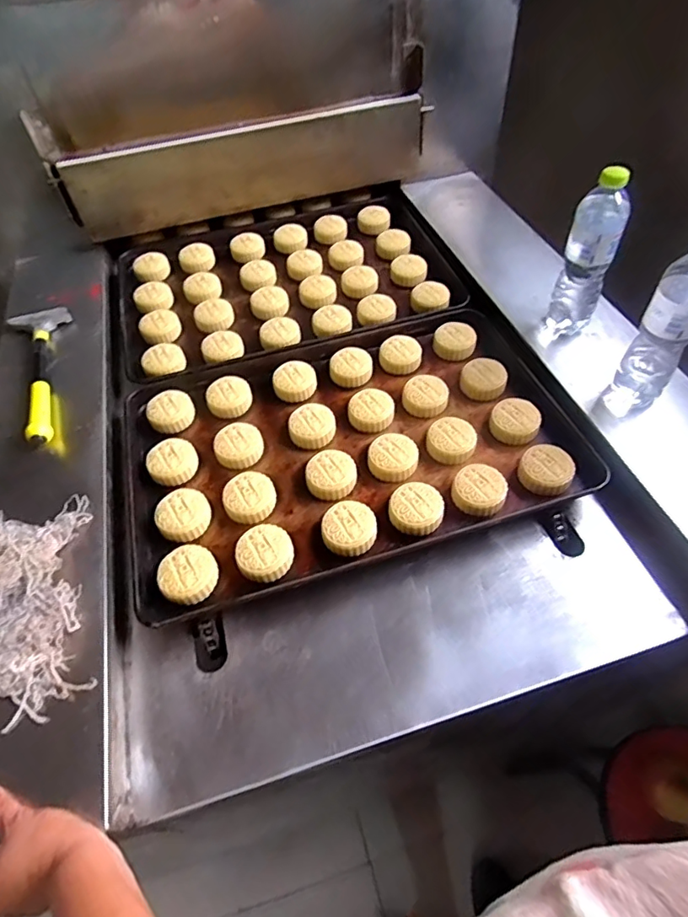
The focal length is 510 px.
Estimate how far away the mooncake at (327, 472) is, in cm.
67.9
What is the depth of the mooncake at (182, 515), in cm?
64.6
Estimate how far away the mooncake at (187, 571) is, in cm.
59.7
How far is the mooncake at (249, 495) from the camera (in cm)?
66.5
